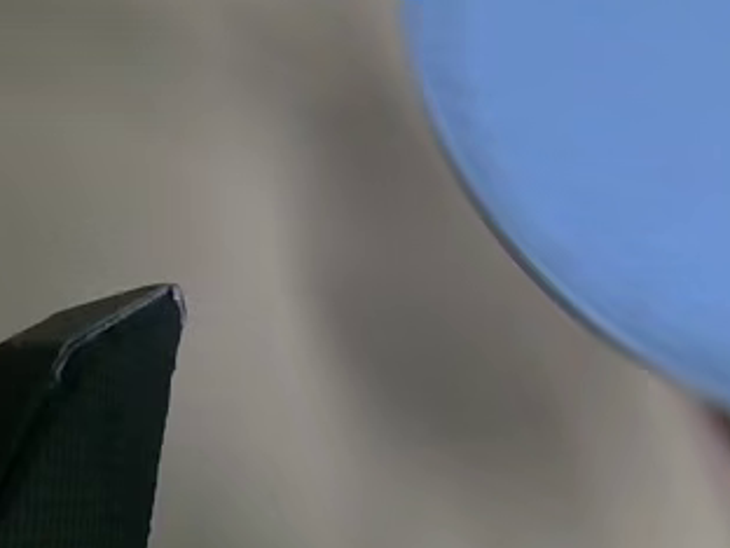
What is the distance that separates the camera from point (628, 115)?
0.226 meters

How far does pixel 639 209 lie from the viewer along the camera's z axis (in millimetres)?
213

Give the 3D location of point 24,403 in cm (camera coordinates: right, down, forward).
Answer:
(-2.5, 1.0, 7.1)

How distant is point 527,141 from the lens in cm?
21.2

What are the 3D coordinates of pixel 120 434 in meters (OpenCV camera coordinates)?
(-0.022, 0.014, 0.085)

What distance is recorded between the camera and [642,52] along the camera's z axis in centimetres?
23.5

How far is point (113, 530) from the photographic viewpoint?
0.083m

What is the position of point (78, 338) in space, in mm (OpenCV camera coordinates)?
(-24, 5, 79)

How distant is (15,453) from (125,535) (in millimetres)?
23

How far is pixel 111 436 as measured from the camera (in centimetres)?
8.3

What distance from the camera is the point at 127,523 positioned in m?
0.087

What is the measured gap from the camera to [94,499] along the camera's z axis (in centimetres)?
7.8

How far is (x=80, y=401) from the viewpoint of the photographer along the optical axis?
75mm
